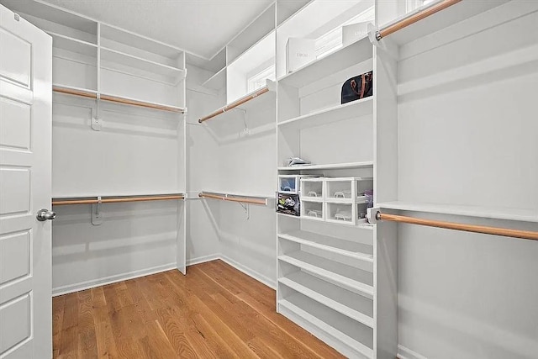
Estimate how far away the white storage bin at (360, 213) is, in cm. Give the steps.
Opposite edges: (361, 203), (361, 223)
True span ≈ 12.4 cm
Span in the image = 223 − 203 = 20 px
Focal length ≈ 260 px
Distance = focal length × true span / span in the image = 260 × 12.4 / 20 = 161.2 cm
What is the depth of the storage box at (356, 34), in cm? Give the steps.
Opposite edges: (341, 30), (371, 24)
True span ≈ 18.8 cm
Span in the image = √((371 − 341)² + (30 − 24)²) = 31 px
Distance = focal length × true span / span in the image = 260 × 18.8 / 31 = 157.7 cm
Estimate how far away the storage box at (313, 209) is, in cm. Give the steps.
Opposite edges: (300, 210), (323, 210)
True span ≈ 16.2 cm
Span in the image = 323 − 300 = 23 px
Distance = focal length × true span / span in the image = 260 × 16.2 / 23 = 183.1 cm
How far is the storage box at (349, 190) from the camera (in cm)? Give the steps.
Opposite edges: (325, 189), (372, 189)
True span ≈ 29.1 cm
Span in the image = 372 − 325 = 47 px
Distance = focal length × true span / span in the image = 260 × 29.1 / 47 = 161.0 cm
